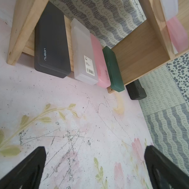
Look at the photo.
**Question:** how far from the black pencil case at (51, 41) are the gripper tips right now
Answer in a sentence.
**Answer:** The separation between the fingertips and the black pencil case at (51, 41) measures 221 millimetres.

